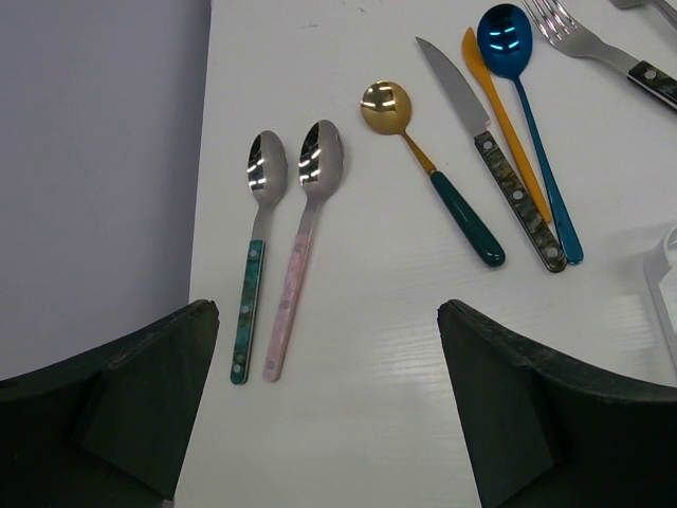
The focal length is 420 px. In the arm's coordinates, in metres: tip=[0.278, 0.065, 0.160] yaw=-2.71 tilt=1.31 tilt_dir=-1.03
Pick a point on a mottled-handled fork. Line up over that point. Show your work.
Mottled-handled fork: pixel (567, 36)
Where the gripper would land: (417, 363)
Offset right in the image ≈ 0.138 m
Offset up in the image ≈ 0.234 m
Image right, in the arm's axes = (cos(yaw), sin(yaw)) = (cos(-2.71), sin(-2.71)) = (-0.908, -0.418)
Image up, in the arm's axes = (-sin(yaw), cos(yaw)) = (0.418, -0.908)
Move = offset right * image right + offset up * image up = 0.138 * (-0.908, -0.418) + 0.234 * (0.418, -0.908) = (-0.027, -0.270) m
Target = tip + move = (0.278, 0.065) + (-0.027, -0.270) = (0.251, -0.205) m
Length of the move = sqrt((-0.027)^2 + (-0.270)^2) = 0.271 m
Lined up before the move (within 0.02 m)? 0.271 >= 0.02, so no
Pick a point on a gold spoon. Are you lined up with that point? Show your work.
Gold spoon: pixel (386, 103)
Where the gripper would land: (417, 363)
Offset right in the image ≈ -0.002 m
Offset up in the image ≈ 0.201 m
Image right, in the arm's axes = (cos(yaw), sin(yaw)) = (cos(-2.71), sin(-2.71)) = (-0.908, -0.418)
Image up, in the arm's axes = (-sin(yaw), cos(yaw)) = (0.418, -0.908)
Move = offset right * image right + offset up * image up = -0.002 * (-0.908, -0.418) + 0.201 * (0.418, -0.908) = (0.086, -0.182) m
Target = tip + move = (0.278, 0.065) + (0.086, -0.182) = (0.364, -0.117) m
Length of the move = sqrt(0.086^2 + (-0.182)^2) = 0.201 m
Lined up (within 0.02 m)? 0.201 >= 0.02, so no
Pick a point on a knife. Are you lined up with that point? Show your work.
Knife: pixel (473, 115)
Where the gripper would land: (417, 363)
Offset right in the image ≈ 0.061 m
Offset up in the image ≈ 0.182 m
Image right, in the arm's axes = (cos(yaw), sin(yaw)) = (cos(-2.71), sin(-2.71)) = (-0.908, -0.418)
Image up, in the arm's axes = (-sin(yaw), cos(yaw)) = (0.418, -0.908)
Move = offset right * image right + offset up * image up = 0.061 * (-0.908, -0.418) + 0.182 * (0.418, -0.908) = (0.021, -0.191) m
Target = tip + move = (0.278, 0.065) + (0.021, -0.191) = (0.299, -0.126) m
Length of the move = sqrt(0.021^2 + (-0.191)^2) = 0.192 m
Lined up (within 0.02 m)? 0.192 >= 0.02, so no
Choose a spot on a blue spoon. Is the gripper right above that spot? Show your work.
Blue spoon: pixel (504, 31)
Where the gripper would land: (417, 363)
Offset right in the image ≈ 0.094 m
Offset up in the image ≈ 0.237 m
Image right, in the arm's axes = (cos(yaw), sin(yaw)) = (cos(-2.71), sin(-2.71)) = (-0.908, -0.418)
Image up, in the arm's axes = (-sin(yaw), cos(yaw)) = (0.418, -0.908)
Move = offset right * image right + offset up * image up = 0.094 * (-0.908, -0.418) + 0.237 * (0.418, -0.908) = (0.014, -0.254) m
Target = tip + move = (0.278, 0.065) + (0.014, -0.254) = (0.292, -0.189) m
Length of the move = sqrt(0.014^2 + (-0.254)^2) = 0.254 m
Lined up (within 0.02 m)? 0.254 >= 0.02, so no
